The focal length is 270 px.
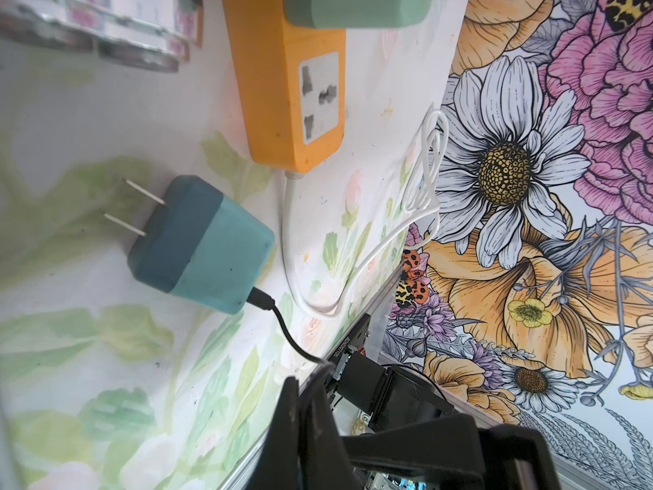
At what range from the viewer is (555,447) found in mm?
631

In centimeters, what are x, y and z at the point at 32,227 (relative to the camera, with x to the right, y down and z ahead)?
(-9.0, -0.5, 7.7)

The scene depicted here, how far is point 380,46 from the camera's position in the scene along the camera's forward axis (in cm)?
23.0

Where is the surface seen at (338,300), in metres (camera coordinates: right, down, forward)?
(0.013, 0.062, 0.335)

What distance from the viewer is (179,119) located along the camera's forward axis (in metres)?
0.10

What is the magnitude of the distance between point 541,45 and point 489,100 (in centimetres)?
8.8

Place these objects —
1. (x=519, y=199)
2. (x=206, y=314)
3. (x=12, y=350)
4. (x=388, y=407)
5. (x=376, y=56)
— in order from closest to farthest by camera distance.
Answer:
(x=12, y=350) < (x=206, y=314) < (x=376, y=56) < (x=388, y=407) < (x=519, y=199)

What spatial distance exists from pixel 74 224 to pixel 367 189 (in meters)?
0.26

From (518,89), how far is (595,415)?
0.58 m

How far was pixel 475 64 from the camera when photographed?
1.601 ft

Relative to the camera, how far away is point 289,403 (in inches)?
3.15

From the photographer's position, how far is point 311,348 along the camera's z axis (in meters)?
0.31

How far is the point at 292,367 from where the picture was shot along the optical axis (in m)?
0.28

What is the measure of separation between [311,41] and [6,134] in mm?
107

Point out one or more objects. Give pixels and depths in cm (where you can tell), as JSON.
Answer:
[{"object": "teal two-prong wall adapter", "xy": [201, 246], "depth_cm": 10.9}, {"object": "orange power strip", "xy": [285, 84], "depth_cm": 11.1}, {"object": "thin black cable", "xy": [289, 339]}]

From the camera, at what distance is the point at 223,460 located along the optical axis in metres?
0.22

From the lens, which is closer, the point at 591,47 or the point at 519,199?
the point at 591,47

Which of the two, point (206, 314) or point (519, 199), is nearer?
point (206, 314)
